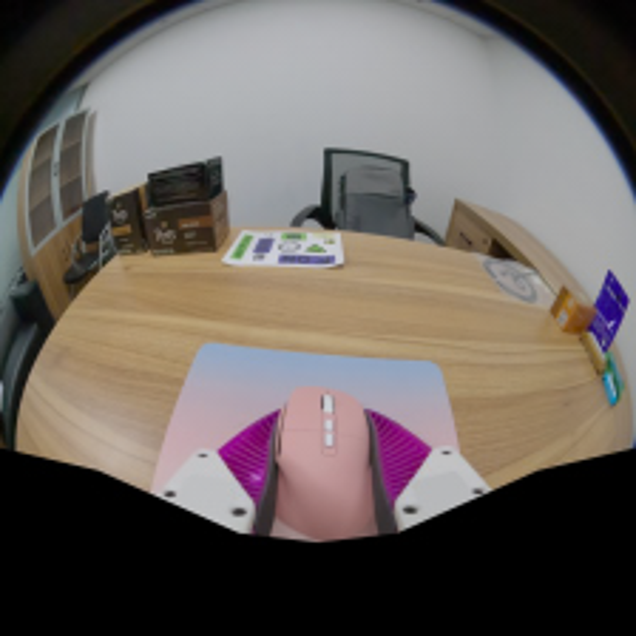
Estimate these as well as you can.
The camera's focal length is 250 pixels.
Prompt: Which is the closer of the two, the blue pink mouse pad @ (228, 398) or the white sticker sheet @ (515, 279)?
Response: the blue pink mouse pad

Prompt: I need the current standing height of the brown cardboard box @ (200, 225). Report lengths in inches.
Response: approximately 3.6 inches

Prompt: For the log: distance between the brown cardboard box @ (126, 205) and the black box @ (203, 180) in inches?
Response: approximately 7.8 inches

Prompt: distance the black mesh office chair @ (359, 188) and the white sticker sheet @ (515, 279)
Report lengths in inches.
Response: approximately 29.5 inches

